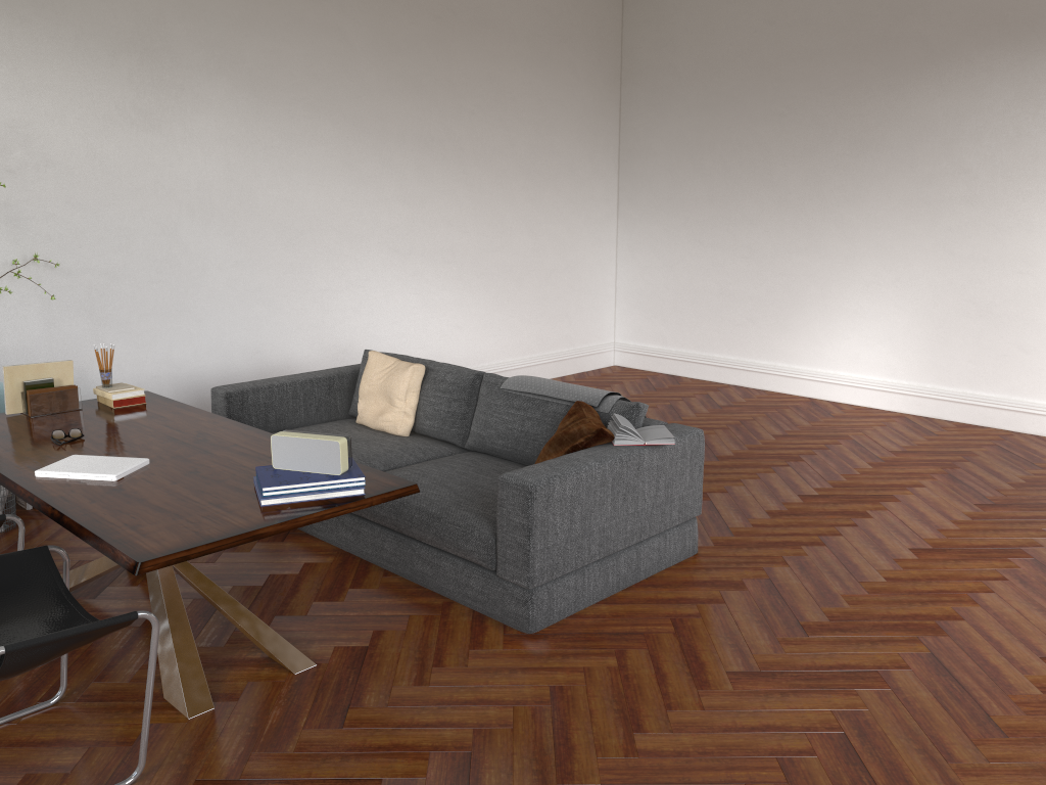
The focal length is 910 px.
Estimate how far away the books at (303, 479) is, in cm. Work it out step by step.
Opposite edges: (255, 482), (364, 475)
Real size ≈ 38.2 cm
Size in pixels = √((364 - 255)² + (482 - 475)²) = 109 px
Depth = focal length · real size / size in pixels = 910 · 38.2 / 109 = 318.9 cm
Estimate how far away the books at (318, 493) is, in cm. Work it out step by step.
Opposite edges: (258, 499), (364, 490)
Real size ≈ 37.2 cm
Size in pixels = √((364 - 258)² + (499 - 490)²) = 106 px
Depth = focal length · real size / size in pixels = 910 · 37.2 / 106 = 319.4 cm
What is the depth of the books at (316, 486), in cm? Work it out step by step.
Opposite edges: (256, 487), (364, 485)
Real size ≈ 37.9 cm
Size in pixels = √((364 - 256)² + (487 - 485)²) = 108 px
Depth = focal length · real size / size in pixels = 910 · 37.9 / 108 = 319.3 cm
